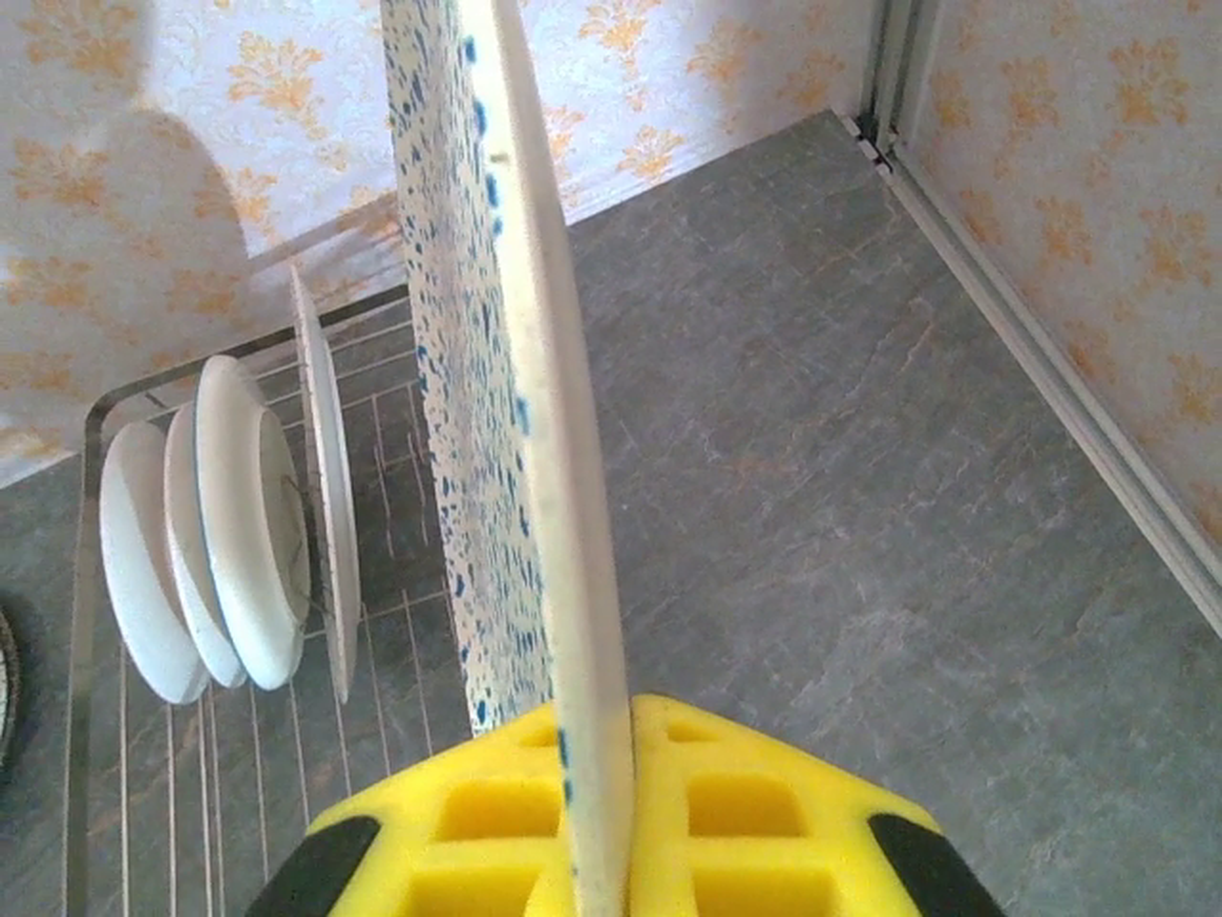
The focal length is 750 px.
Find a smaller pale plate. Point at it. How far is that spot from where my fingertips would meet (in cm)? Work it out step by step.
Where the fingertips would meet: at (621, 733), depth ≈ 9.3 cm
Smaller pale plate: at (184, 530), depth ≈ 39.5 cm
Ahead = object depth - fingertip depth = 39.5 - 9.3 = 30.2 cm
Right of the fingertips ≈ -23.2 cm
Down from the fingertips ≈ 0.6 cm
Straight-line distance = sqrt(ahead^2 + right^2 + down^2) = sqrt(30.2^2 + (-23.2)^2 + 0.6^2) = 38.1 cm
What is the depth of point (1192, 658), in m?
0.436
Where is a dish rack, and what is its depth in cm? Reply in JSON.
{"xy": [188, 801], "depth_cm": 51.7}
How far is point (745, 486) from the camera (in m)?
0.525
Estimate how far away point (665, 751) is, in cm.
7.5
